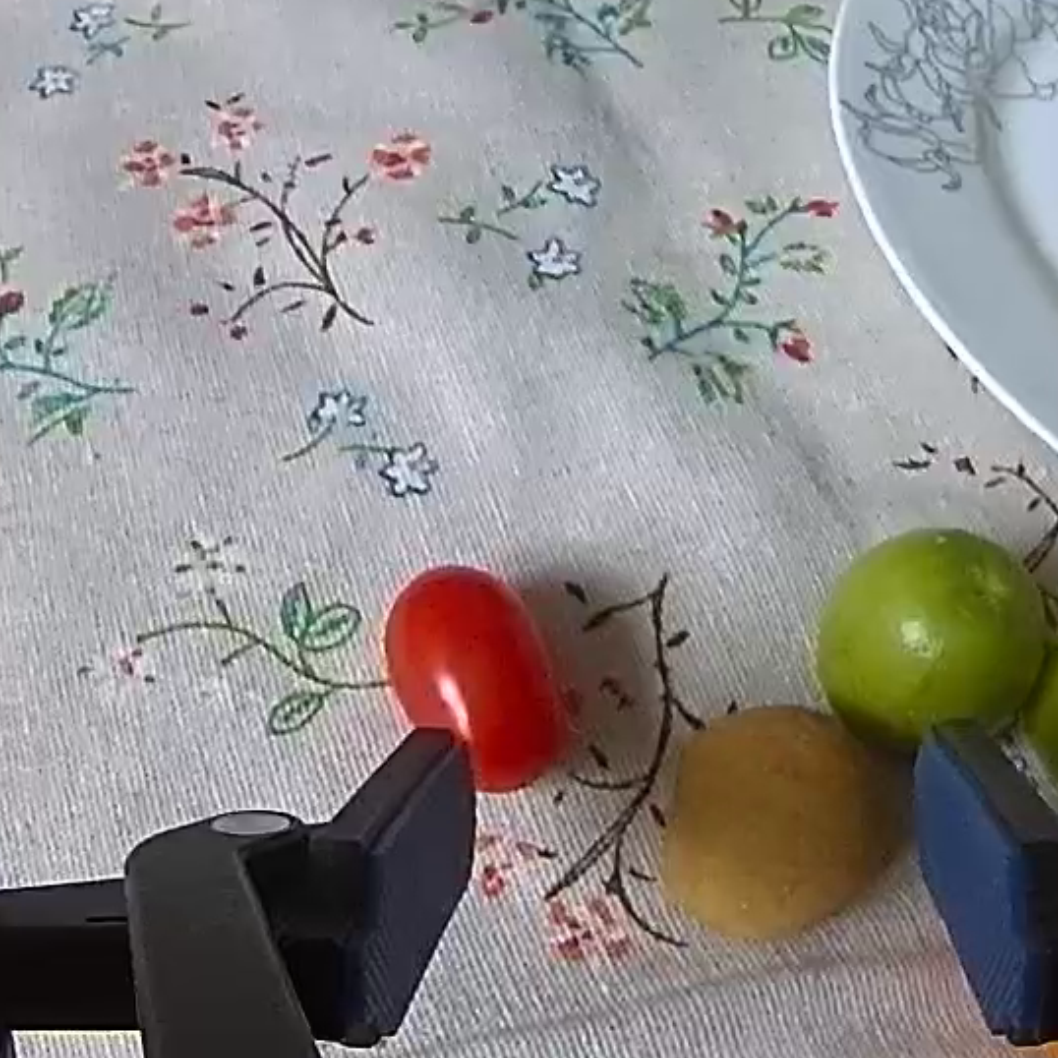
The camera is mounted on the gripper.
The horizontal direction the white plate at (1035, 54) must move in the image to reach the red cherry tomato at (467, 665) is left.
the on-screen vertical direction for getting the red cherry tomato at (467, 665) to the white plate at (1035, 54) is up
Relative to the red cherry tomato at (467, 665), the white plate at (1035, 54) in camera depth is farther.
